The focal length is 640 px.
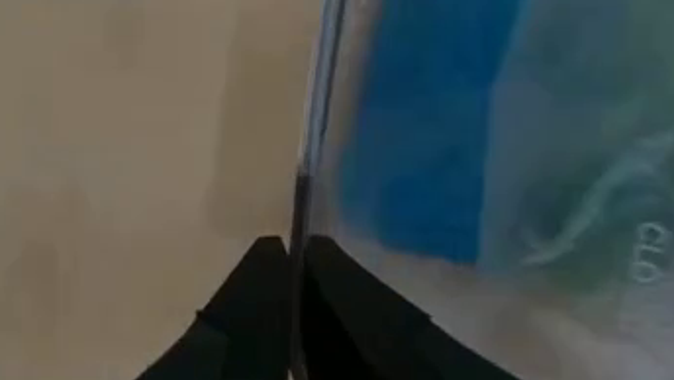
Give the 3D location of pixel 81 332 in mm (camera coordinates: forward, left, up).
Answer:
(192, 80, -45)

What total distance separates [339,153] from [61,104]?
91 millimetres

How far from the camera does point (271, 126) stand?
0.664 feet

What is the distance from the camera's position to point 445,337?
74mm

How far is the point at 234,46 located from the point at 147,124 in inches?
1.49

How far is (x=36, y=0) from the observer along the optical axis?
195 millimetres

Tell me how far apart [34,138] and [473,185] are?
0.459 feet

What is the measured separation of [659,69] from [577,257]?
0.06 m

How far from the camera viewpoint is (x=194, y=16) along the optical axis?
7.93 inches

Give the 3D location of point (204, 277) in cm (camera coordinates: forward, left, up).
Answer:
(19.7, 4.2, -2.7)

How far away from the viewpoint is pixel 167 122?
19.8 centimetres

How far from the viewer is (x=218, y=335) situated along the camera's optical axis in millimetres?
70

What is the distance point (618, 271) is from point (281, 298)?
16.1cm

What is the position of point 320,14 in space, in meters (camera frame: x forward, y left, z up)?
(0.206, 0.006, 0.057)

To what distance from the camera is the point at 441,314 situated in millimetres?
206

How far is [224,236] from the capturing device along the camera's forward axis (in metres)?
0.20

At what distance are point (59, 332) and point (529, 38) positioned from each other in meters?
0.17

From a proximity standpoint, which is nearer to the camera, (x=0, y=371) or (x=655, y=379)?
(x=0, y=371)

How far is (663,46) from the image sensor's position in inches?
8.26
